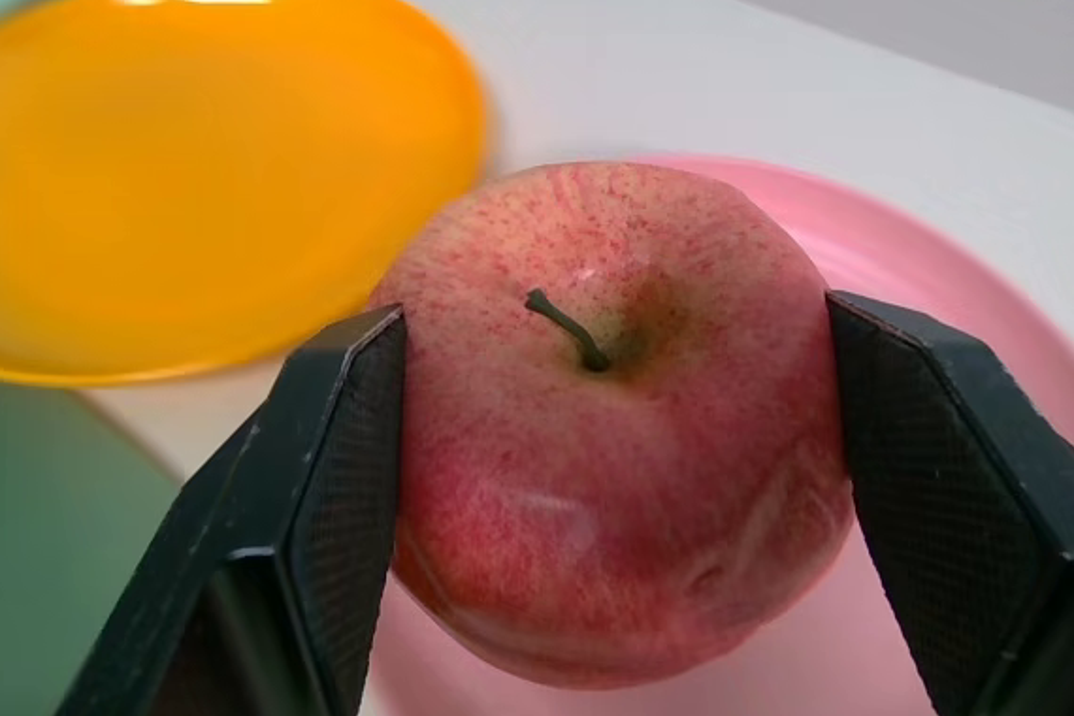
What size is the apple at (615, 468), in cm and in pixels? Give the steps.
Real size ≈ 7.5 cm
Edges: (588, 163), (635, 683)
Apparent size = √((635 - 588)² + (683 - 163)²) = 522 px
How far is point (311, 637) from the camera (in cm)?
6.2
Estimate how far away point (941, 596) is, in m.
0.070
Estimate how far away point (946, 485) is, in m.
0.069
